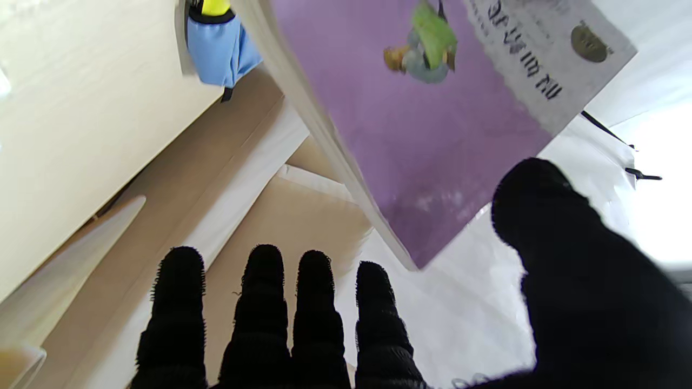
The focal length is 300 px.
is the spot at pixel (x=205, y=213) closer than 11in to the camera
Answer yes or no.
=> No
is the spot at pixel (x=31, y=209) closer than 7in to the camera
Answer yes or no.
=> No
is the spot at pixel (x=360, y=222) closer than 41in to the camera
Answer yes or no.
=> Yes
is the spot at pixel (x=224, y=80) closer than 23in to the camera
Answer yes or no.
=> Yes
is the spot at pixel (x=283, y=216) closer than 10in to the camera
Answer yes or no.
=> No
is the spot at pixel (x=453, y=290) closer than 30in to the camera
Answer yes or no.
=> Yes
